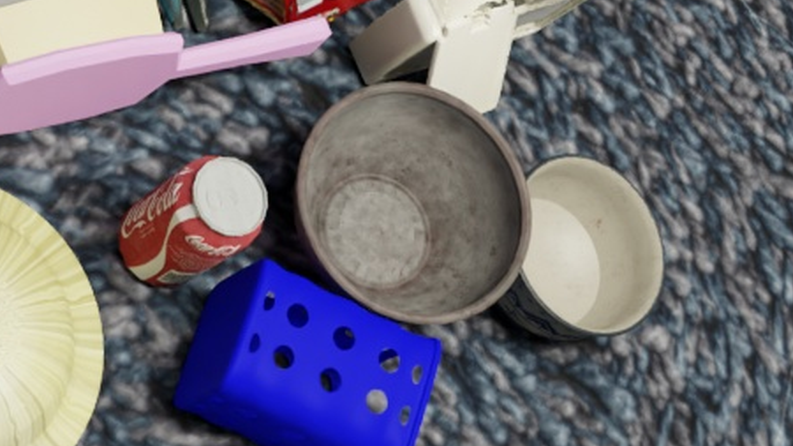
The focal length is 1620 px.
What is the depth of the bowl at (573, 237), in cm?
100.8
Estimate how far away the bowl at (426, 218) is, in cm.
95.3
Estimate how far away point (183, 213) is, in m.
0.857
